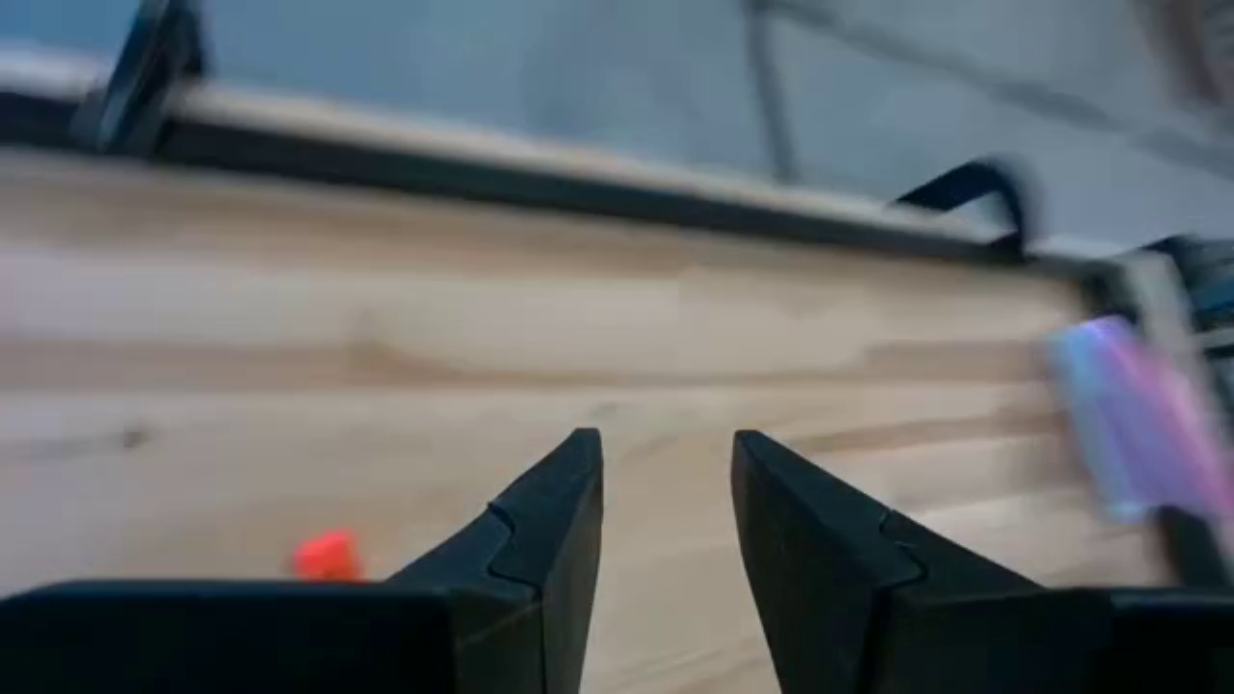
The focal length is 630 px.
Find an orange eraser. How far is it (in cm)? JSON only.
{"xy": [328, 561], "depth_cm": 25.3}
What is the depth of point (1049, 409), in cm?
54.1
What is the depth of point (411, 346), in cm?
29.7
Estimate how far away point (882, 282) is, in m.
0.478
